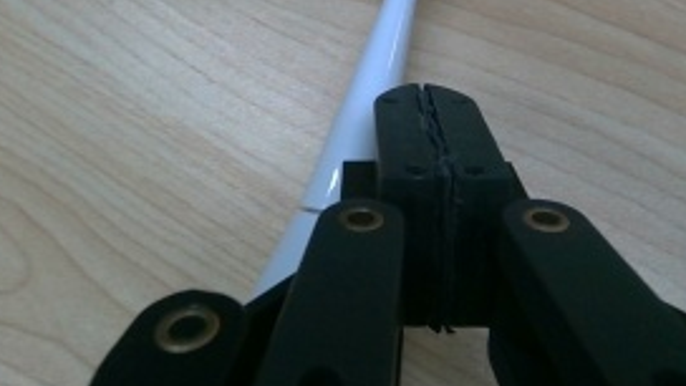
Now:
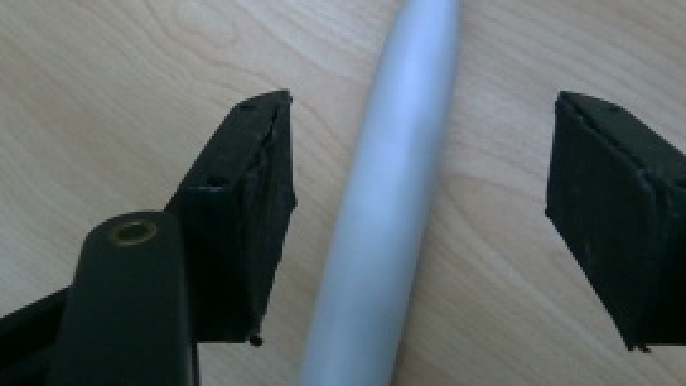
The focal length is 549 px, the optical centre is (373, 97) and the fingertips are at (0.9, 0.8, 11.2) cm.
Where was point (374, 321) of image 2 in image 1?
out of view
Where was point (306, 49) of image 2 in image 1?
[132, 296]
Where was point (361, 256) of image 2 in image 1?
out of view
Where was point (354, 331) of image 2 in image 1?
out of view
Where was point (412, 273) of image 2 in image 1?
out of view
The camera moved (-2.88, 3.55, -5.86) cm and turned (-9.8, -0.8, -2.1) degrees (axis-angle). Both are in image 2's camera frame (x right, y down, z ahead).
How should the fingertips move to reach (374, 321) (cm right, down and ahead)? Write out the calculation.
Match in image 1: out of view, so can't triangulate
Depth ≈ 14.8 cm
Right of the camera = (x − centre x) × depth ÷ focal length = (374 − 373) × 14.8 ÷ 549 = 0.0 cm
Down from the camera = (y − centre y) × depth ÷ focal length = (321 − 97) × 14.8 ÷ 549 = 6.0 cm
Offset = (right, down, depth) − fingertips = (0.0, 6.0, 14.8) − (0.9, 0.8, 11.2) = (-0.9, 5.2, 3.6) cm
Between the fingers? no
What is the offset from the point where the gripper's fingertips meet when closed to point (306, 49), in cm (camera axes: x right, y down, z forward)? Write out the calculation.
Match in image 1: (132, 296)
Lens distortion: small
Without the rotation = (132, 296) rotated by (9.8, 0.8, 2.1) degrees = (146, 186)
Shift in x = 146 − 306 = -160 px
Pixels from centre = 146 − 373 = -227 px
Depth = (focal length × move right − pixels from centre × move ahead) ÷ shift = (549 × (-2.88) − (-227) × (-5.86)) ÷ (-160) = (-1581.12 − 1330.22) ÷ (-160) = -2911.34 ÷ (-160) = 18.2 cm
Right of the camera = (x − centre x) × depth ÷ focal length = (306 − 373) × 18.2 ÷ 549 = -2.2 cm
Down from the camera = (y − centre y) × depth ÷ focal length = (49 − 97) × 18.2 ÷ 549 = -1.6 cm
Offset = (right, down, depth) − fingertips = (-2.2, -1.6, 18.2) − (0.9, 0.8, 11.2) = (-3.1, -2.4, 7.0) cm
Between the fingers? no
